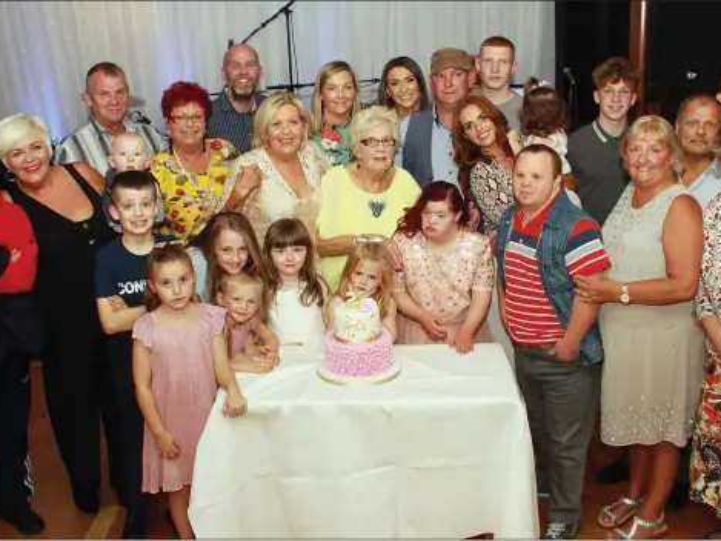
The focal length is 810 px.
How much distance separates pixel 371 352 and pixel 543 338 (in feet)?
1.99

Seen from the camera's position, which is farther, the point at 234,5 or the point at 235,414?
the point at 234,5

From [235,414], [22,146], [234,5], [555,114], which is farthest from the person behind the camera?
[234,5]

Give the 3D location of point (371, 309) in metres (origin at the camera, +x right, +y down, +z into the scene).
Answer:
(0.03, 0.12, 2.38)

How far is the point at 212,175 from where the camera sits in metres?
3.08

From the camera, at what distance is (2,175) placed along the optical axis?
2939 mm

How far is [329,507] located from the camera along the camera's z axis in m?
2.39

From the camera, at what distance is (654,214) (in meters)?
2.47

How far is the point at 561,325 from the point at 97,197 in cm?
164

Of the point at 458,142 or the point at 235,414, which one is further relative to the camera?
the point at 458,142

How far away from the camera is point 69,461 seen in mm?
3081

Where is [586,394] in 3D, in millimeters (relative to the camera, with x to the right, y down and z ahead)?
(744, 407, 2652)

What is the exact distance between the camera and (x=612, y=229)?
2.60 meters

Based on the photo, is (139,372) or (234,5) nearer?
(139,372)

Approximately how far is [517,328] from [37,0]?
555 cm

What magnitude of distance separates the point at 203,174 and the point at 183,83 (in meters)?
0.39

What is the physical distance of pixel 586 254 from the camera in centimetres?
242

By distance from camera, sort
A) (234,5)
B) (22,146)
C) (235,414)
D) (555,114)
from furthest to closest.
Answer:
(234,5), (555,114), (22,146), (235,414)

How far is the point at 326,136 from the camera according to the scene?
11.0ft

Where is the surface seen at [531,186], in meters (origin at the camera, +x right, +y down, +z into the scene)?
(0.52, -0.25, 2.45)

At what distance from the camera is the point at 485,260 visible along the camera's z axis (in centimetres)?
274

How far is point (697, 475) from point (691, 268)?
70 centimetres

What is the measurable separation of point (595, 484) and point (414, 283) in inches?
45.8
